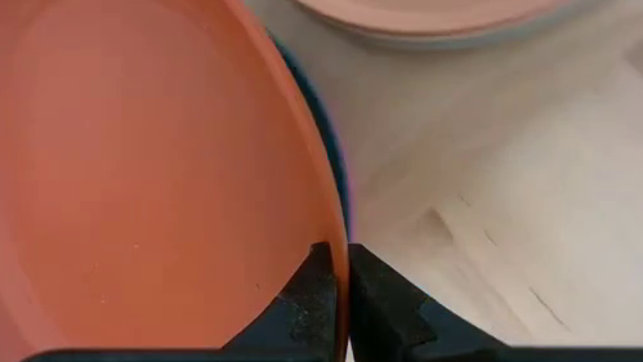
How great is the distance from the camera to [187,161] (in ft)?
0.456

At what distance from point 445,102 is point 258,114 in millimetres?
97

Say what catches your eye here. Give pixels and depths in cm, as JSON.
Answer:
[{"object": "plate", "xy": [242, 237], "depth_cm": 13.2}]

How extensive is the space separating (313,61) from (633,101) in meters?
0.147

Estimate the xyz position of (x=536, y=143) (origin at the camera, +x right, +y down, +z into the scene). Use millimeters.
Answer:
(105, -18, 209)

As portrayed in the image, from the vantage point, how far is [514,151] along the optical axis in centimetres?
21.3

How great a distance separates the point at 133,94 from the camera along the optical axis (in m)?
0.144

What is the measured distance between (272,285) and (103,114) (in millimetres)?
90

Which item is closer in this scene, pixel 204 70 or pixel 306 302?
pixel 306 302

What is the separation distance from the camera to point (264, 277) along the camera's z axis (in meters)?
0.130

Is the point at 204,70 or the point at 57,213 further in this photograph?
the point at 57,213

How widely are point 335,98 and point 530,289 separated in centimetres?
13.6

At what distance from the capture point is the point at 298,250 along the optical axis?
12.0 cm

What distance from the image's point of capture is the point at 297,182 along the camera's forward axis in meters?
0.116

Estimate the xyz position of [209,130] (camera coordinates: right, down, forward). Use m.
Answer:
(-0.035, -0.016, 0.131)

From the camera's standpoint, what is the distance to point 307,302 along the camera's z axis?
0.072 m

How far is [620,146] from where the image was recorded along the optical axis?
0.198 m

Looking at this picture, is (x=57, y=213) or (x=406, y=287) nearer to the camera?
(x=406, y=287)
